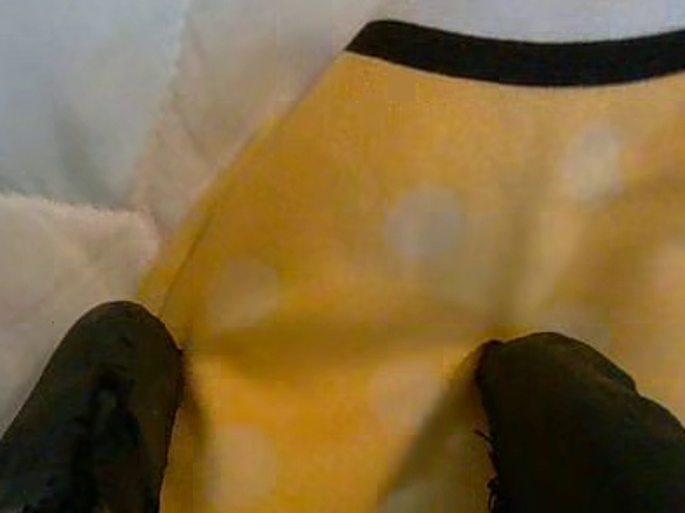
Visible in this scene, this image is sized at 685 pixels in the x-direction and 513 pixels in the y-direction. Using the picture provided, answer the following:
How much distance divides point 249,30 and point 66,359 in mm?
45

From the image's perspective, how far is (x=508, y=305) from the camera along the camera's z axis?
10.1 cm

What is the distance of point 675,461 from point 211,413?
2.27 inches

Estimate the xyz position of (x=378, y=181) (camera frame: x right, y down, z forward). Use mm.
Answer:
(5, -10, 95)

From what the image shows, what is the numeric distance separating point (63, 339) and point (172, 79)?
0.04m

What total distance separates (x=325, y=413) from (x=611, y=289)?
0.04m

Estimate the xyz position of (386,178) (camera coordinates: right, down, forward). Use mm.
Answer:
(6, -10, 95)

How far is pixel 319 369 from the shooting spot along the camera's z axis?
9.9cm

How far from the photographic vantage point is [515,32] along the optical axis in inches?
3.78

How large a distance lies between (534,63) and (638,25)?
0.56 inches

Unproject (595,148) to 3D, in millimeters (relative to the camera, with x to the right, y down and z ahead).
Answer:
(34, -14, 100)

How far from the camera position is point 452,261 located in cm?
9.8

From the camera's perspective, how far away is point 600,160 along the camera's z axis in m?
0.10

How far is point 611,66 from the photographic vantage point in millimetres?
99

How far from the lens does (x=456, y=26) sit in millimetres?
95

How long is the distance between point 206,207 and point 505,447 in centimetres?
5.1

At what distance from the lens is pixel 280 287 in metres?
0.10

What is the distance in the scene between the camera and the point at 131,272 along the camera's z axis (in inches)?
3.75
